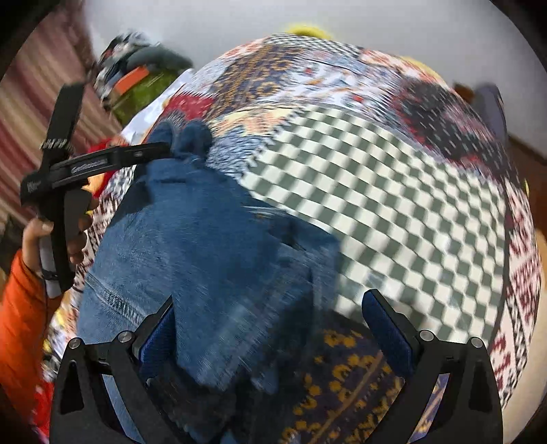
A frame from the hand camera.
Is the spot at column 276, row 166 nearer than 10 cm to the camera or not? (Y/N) N
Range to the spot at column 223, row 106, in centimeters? 36.2 cm
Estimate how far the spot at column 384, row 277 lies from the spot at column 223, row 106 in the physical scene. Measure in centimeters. 40.7 cm
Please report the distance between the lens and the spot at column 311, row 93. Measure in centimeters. 23.6 cm
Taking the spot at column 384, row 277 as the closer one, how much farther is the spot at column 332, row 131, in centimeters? 5.0 cm
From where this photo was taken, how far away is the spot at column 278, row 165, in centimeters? 18.9 cm
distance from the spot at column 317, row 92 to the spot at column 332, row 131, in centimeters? 9.0 cm
